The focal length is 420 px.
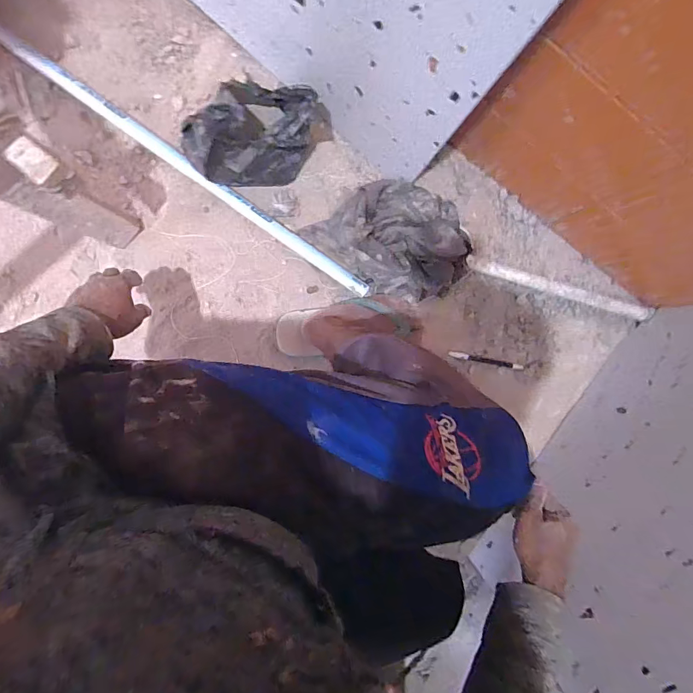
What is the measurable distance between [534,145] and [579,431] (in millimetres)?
514

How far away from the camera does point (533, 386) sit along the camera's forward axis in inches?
32.33

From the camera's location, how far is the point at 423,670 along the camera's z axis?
76.4 cm

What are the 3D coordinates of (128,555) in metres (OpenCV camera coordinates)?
(-0.083, 0.080, 0.159)

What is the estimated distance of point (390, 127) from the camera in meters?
0.672

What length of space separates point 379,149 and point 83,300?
1.733 ft

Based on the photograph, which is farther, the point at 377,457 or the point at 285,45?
the point at 285,45

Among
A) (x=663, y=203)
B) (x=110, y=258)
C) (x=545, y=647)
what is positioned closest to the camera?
(x=545, y=647)

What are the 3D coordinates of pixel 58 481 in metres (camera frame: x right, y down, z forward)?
(-0.227, 0.106, 0.328)

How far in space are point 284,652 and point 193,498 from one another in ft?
0.523

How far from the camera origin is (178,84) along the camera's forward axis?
0.764m

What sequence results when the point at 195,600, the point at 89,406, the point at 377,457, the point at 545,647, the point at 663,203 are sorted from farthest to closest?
the point at 663,203 → the point at 545,647 → the point at 89,406 → the point at 377,457 → the point at 195,600

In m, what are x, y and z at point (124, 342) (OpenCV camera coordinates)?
(-0.398, -0.007, 0.747)

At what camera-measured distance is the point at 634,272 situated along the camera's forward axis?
0.812m

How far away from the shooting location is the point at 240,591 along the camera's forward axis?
18.4cm

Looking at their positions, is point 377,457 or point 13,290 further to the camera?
point 13,290

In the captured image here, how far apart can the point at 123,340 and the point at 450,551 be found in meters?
0.720

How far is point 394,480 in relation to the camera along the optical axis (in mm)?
306

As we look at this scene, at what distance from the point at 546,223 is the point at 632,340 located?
0.937 ft

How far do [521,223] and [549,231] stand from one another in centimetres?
5.8

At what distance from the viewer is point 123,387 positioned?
0.372 m

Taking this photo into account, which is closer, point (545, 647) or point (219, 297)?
point (545, 647)

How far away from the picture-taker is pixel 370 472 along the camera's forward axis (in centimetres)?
30.9
